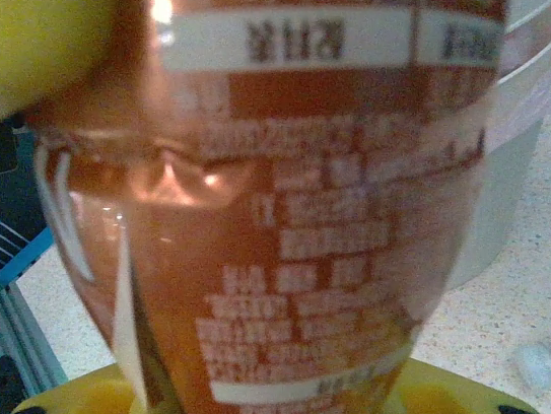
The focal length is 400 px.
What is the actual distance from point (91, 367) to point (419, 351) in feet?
1.276

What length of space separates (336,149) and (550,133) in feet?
1.743

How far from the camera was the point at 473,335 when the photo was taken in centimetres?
36.4

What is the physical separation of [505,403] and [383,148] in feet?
0.164

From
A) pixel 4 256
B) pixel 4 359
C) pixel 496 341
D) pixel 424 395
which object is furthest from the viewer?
pixel 4 256

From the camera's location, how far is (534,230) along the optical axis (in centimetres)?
40.5

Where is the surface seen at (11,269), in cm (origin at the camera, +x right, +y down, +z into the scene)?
(-48.0, 11.3, 69.8)

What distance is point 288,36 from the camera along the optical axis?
0.041 m

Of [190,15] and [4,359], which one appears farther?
[4,359]

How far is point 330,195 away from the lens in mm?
48

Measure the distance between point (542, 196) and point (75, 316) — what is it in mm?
602

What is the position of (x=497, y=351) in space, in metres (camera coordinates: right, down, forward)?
(0.195, 0.127, 0.349)

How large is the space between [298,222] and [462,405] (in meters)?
0.044

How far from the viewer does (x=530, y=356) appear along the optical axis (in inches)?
12.02

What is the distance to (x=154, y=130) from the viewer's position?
4.5 centimetres

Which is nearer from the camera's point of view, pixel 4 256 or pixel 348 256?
pixel 348 256

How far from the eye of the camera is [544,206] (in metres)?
0.417

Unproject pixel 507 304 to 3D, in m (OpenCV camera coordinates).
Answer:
(0.215, 0.091, 0.370)

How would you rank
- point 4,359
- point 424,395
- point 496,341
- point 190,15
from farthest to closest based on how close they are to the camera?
point 4,359
point 496,341
point 424,395
point 190,15

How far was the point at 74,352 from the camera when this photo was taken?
0.509m

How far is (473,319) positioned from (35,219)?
0.721m

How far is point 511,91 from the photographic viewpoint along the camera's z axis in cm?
20.9
